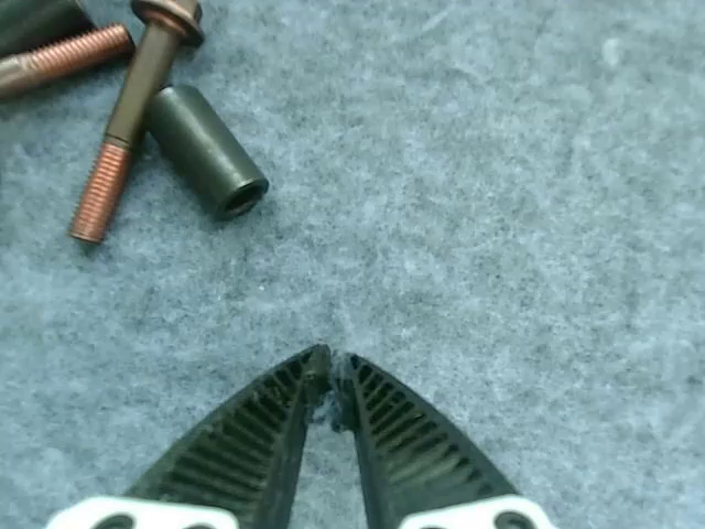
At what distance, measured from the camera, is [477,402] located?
5.37 inches

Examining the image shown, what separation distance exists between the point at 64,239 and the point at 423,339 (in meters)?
0.105

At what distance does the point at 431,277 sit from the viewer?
0.460 feet

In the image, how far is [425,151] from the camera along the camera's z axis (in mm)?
145

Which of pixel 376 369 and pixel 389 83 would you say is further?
pixel 389 83

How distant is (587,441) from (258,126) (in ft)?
0.419

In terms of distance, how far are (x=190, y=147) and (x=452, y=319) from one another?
0.084 metres

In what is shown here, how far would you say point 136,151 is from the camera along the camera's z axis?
0.463 feet

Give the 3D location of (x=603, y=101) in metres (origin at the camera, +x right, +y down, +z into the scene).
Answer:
(0.071, -0.049, 0.149)

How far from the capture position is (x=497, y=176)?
145mm

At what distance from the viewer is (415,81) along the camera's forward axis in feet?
0.487

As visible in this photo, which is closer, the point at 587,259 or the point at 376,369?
the point at 376,369

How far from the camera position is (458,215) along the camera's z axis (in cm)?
14.3

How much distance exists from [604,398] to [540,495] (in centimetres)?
3.1

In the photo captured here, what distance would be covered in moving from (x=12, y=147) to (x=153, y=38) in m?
0.052

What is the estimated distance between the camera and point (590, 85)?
0.149 m

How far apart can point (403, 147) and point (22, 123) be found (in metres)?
0.112

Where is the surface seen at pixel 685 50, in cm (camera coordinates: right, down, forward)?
(9.8, -6.6, 15.1)

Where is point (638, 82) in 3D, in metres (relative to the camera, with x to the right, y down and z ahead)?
(0.082, -0.055, 0.150)

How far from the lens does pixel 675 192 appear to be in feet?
0.477
